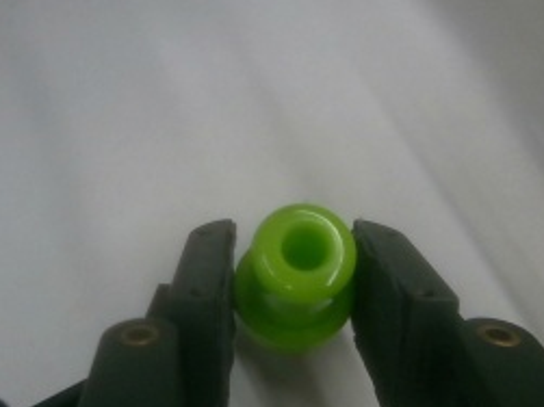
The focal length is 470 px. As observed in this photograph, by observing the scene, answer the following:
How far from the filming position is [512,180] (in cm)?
14.3

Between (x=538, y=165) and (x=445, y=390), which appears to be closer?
(x=445, y=390)

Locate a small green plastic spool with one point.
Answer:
[295, 276]

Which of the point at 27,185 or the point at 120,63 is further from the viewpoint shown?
the point at 120,63

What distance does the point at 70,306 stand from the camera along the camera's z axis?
113 mm

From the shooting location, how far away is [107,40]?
0.152m

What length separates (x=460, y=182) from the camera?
5.56 inches

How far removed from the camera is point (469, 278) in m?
0.128

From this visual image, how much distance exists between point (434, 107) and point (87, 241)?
11.2 centimetres

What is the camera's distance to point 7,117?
0.135 m

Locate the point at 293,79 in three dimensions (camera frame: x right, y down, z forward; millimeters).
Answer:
(7, -40, 153)

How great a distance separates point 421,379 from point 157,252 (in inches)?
2.92

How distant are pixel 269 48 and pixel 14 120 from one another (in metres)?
0.082

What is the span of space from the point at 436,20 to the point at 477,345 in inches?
5.46

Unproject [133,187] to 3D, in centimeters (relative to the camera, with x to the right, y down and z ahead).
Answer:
(-3.8, -0.4, 12.9)

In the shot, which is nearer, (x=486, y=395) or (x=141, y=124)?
(x=486, y=395)

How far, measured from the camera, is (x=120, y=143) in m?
0.135

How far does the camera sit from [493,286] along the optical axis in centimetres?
12.7
